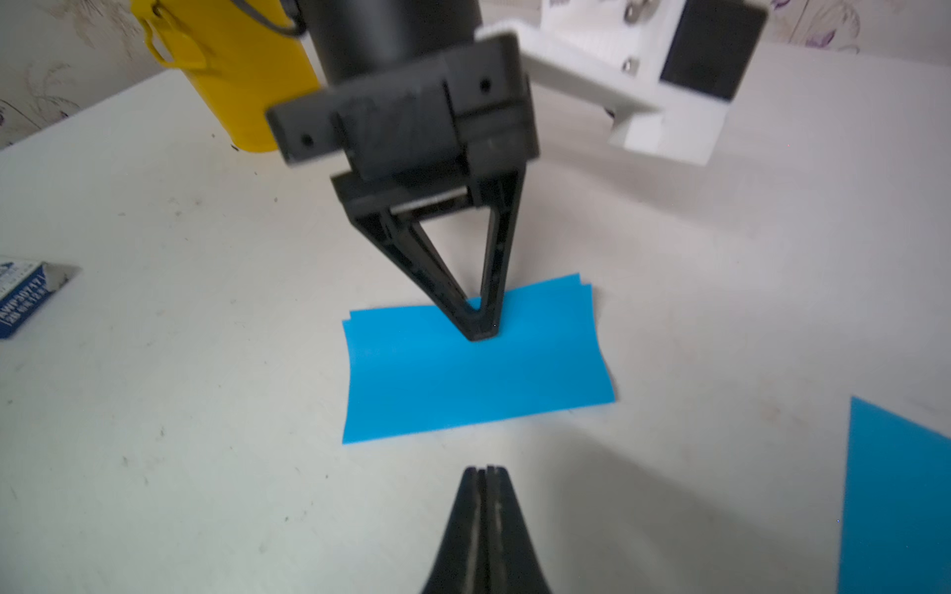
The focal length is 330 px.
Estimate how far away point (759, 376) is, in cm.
14.6
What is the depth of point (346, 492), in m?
0.14
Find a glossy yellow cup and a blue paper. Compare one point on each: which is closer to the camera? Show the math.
Glossy yellow cup: at (245, 67), depth ≈ 24.2 cm
Blue paper: at (431, 380), depth ≈ 16.0 cm
Comparison: 16.0 < 24.2
Closer to the camera: blue paper
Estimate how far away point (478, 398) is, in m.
0.15
